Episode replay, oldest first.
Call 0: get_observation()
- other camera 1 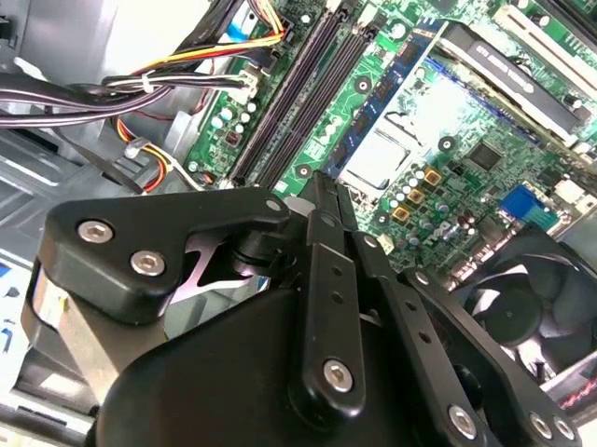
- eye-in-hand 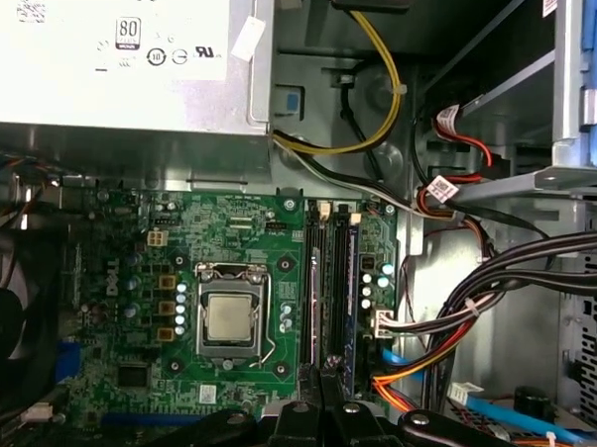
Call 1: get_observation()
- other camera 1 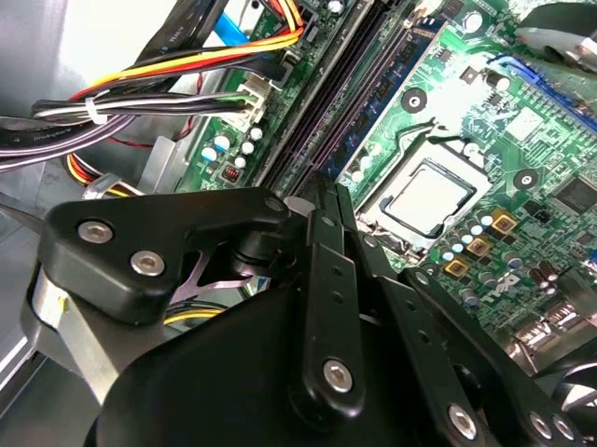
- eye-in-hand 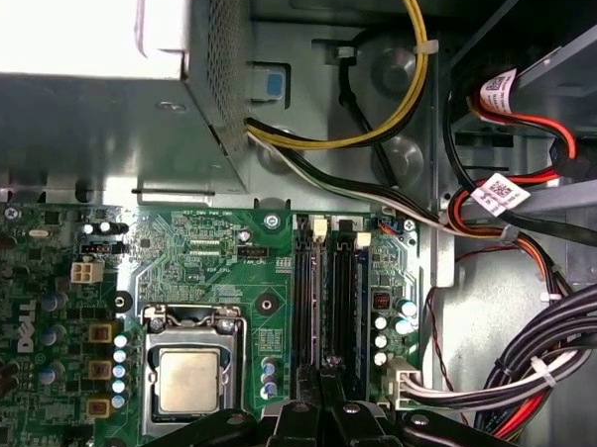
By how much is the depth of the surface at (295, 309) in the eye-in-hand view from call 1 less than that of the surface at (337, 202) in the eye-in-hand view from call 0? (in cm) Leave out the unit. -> 8.4
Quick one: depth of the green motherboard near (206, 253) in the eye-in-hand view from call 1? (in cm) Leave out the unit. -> 20.3
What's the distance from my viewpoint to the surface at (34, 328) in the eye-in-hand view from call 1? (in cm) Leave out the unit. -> 19.5
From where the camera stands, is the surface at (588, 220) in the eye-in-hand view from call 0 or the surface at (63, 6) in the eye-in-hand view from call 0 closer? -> surface at (63, 6) in the eye-in-hand view from call 0
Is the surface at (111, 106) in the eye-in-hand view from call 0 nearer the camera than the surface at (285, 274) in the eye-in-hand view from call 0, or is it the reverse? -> surface at (111, 106) in the eye-in-hand view from call 0
